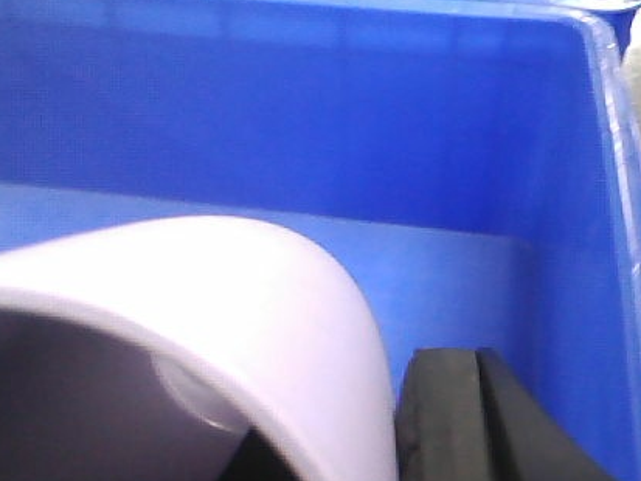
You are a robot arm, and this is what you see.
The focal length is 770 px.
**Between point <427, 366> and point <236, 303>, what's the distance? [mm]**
33

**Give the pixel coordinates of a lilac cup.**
<197, 303>

